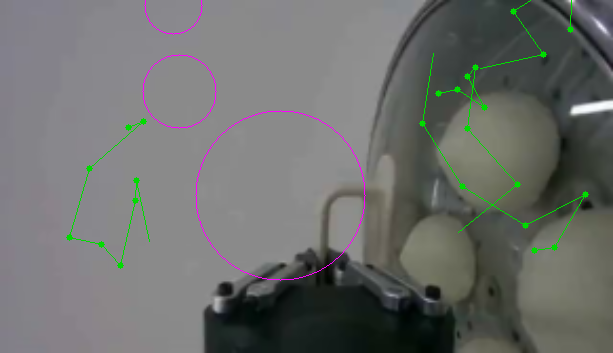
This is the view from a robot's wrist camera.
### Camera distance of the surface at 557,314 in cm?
approximately 12.4 cm

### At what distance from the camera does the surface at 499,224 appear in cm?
approximately 22.3 cm

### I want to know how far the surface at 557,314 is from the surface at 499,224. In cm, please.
approximately 10.8 cm

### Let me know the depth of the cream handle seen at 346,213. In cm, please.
approximately 54.1 cm

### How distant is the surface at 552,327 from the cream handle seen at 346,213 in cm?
approximately 41.5 cm

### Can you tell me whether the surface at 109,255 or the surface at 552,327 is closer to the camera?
the surface at 552,327

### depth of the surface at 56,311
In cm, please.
approximately 52.3 cm

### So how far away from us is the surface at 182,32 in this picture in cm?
approximately 48.9 cm

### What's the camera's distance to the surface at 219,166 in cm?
approximately 51.5 cm

